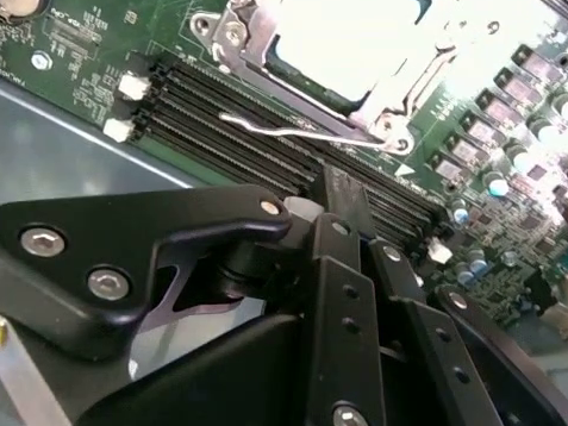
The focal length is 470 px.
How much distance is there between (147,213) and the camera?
0.09m

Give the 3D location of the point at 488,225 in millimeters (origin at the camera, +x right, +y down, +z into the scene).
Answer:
(97, 6, 220)

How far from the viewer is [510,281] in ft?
0.78

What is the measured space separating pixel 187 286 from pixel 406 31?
0.408ft

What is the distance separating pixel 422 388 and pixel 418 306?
0.070 feet

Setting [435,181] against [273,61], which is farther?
[435,181]

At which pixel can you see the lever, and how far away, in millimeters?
[305,133], 200 millimeters

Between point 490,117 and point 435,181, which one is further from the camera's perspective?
point 435,181

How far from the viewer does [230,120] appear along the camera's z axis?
0.660ft

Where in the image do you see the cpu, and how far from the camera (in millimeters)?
[341, 18], 170 millimeters

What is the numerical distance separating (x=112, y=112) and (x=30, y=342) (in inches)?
5.33

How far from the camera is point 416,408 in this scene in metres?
0.08

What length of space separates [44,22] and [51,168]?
5.9cm

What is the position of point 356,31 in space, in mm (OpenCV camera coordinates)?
(26, -66, 172)

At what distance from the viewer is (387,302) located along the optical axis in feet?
0.34

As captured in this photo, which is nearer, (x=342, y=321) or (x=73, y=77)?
(x=342, y=321)

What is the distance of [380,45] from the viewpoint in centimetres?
17.5

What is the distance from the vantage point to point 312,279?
0.310 feet

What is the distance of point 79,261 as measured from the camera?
0.07 meters
